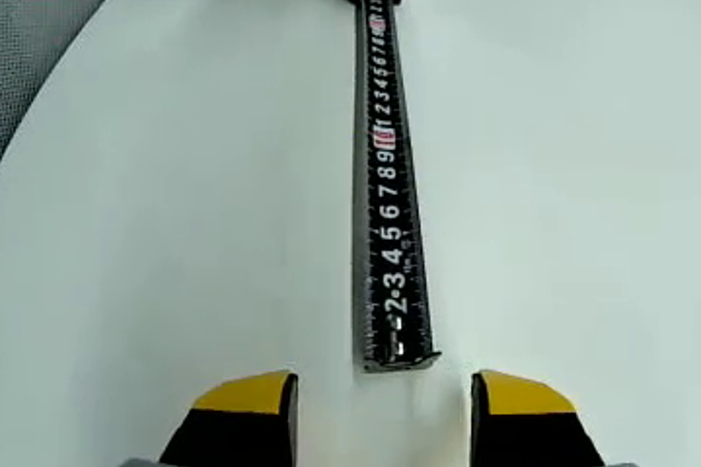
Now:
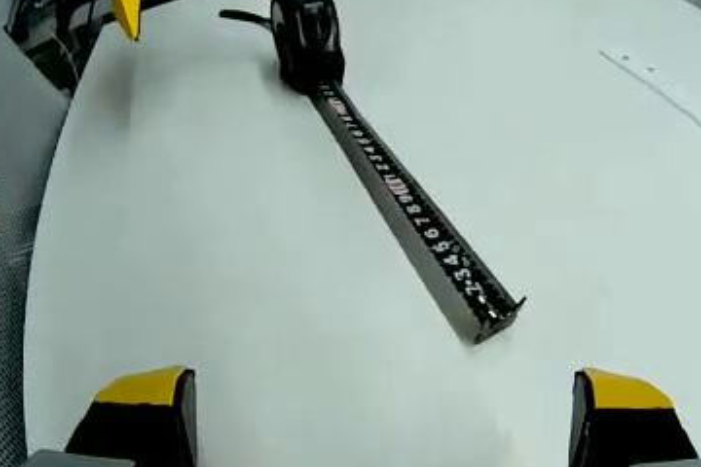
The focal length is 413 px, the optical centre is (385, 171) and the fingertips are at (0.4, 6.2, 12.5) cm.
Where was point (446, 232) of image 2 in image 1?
[408, 217]
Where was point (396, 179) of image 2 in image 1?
[389, 129]
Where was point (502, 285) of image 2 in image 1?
[430, 318]
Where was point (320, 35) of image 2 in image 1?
out of view
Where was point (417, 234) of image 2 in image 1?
[369, 206]
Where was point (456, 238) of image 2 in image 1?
[414, 230]
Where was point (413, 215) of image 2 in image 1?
[382, 180]
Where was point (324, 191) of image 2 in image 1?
[309, 117]
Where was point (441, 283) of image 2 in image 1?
[362, 279]
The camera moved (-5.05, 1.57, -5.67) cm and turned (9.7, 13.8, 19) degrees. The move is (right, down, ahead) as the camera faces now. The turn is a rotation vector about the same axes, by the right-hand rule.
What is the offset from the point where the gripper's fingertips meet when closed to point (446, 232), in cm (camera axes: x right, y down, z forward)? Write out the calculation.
In image 1: (408, 217)
Lens distortion: small
Corrected for the turn = (408, 217) rotated by (-9.7, -13.8, -19) degrees = (335, 296)
Shift in x = 335 - 446 = -111 px
Pixels from centre = 335 - 385 = -50 px
Depth = (focal length * move right - pixels from centre * move ahead) / shift = (413 * (-5.05) - (-50) * (-5.67)) / (-111) = (-2085.65 - 283.5) / (-111) = -2369.15 / (-111) = 21.3 cm
Right of the camera = (x - centre x) * depth / focal length = (446 - 385) * 21.3 / 413 = 3.1 cm
Down from the camera = (y - centre y) * depth / focal length = (232 - 171) * 21.3 / 413 = 3.1 cm
From the fingertips = (right, down, depth) - fingertips = (3.1, 3.1, 21.3) - (0.4, 6.2, 12.5) = (2.7, -3.1, 8.8) cm
If I closed now, would that point be between the fingertips? no
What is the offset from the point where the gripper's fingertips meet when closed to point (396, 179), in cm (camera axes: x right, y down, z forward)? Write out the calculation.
In image 1: (389, 129)
Lens distortion: small
Corrected for the turn = (389, 129) rotated by (-9.7, -13.8, -19) degrees = (287, 216)
Shift in x = 287 - 396 = -109 px
Pixels from centre = 287 - 385 = -98 px
Depth = (focal length * move right - pixels from centre * move ahead) / shift = (413 * (-5.05) - (-98) * (-5.67)) / (-109) = (-2085.65 - 555.66) / (-109) = -2641.31 / (-109) = 24.2 cm
Right of the camera = (x - centre x) * depth / focal length = (396 - 385) * 24.2 / 413 = 0.6 cm
Down from the camera = (y - centre y) * depth / focal length = (179 - 171) * 24.2 / 413 = 0.5 cm
From the fingertips = (right, down, depth) - fingertips = (0.6, 0.5, 24.2) - (0.4, 6.2, 12.5) = (0.2, -5.7, 11.7) cm
If I closed now, would that point be between the fingertips? no
